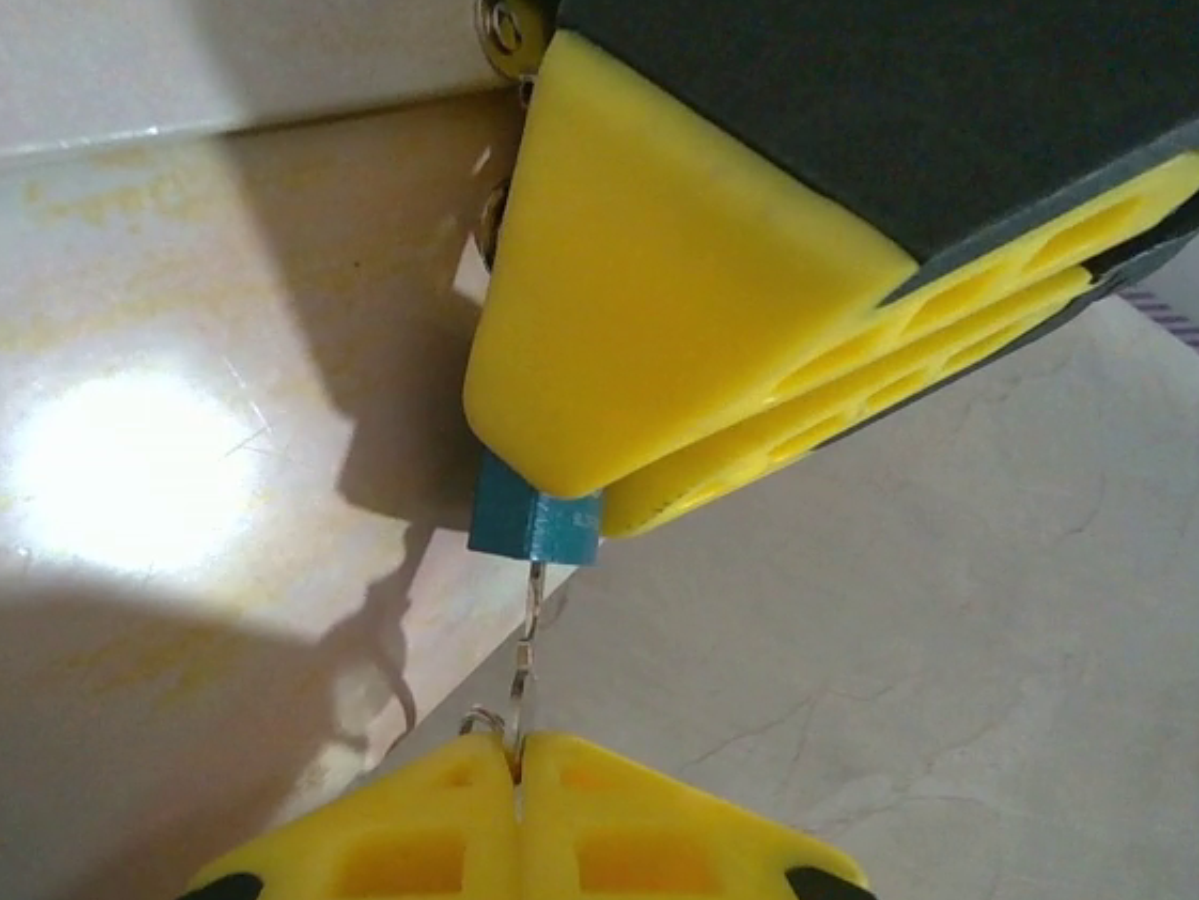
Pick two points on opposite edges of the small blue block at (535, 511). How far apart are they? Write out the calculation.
Real span ≈ 1.4 cm
Edges: (475, 499), (599, 524)
Span in pixels = √((599 − 475)² + (524 − 499)²) = 126 px
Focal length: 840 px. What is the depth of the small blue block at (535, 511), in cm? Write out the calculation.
Depth = focal length × real span ÷ span in pixels = 840 × 1.4 ÷ 126 = 9.3 cm
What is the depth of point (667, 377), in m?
0.067
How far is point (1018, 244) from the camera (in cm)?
6.3
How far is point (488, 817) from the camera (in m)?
0.072
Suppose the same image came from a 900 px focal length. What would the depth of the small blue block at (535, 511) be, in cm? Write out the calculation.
Depth = focal length × real span ÷ span in pixels = 900 × 1.4 ÷ 126 = 10.0 cm
